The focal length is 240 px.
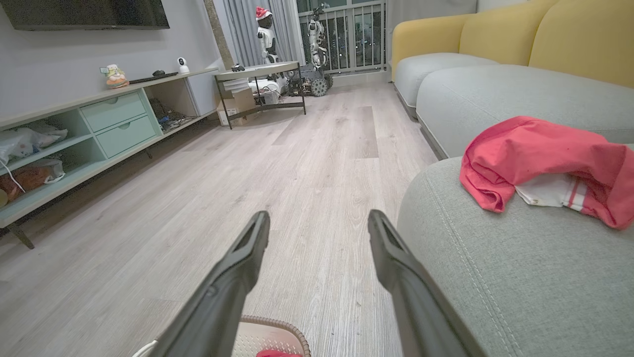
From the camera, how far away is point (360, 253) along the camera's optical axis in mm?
785

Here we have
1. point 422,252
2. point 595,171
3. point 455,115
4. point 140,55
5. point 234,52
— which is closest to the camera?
point 595,171

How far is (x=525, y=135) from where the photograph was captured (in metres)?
0.345

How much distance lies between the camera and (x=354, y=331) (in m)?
0.574

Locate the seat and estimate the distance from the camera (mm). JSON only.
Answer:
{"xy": [496, 278], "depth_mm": 263}

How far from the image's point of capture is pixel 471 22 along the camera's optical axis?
87.96 inches

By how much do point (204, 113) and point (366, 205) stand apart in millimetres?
1875

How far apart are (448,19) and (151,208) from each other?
306.4 cm

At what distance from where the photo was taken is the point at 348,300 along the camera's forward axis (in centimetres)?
64.9

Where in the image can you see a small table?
[271,69]

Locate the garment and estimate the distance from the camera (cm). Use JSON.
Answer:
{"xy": [539, 164], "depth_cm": 30.1}

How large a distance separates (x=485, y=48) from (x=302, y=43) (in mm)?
2558

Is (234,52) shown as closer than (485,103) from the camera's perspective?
No

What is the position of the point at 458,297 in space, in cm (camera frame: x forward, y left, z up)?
(27.2, -15.7, -13.1)

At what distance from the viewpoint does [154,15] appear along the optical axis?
2105 mm

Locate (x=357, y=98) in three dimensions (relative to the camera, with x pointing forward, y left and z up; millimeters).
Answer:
(2836, -470, 909)

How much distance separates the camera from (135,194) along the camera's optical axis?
4.627 ft

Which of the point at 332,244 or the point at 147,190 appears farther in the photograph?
the point at 147,190

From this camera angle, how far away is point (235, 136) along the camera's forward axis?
216.3 cm

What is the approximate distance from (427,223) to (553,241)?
14.8 cm
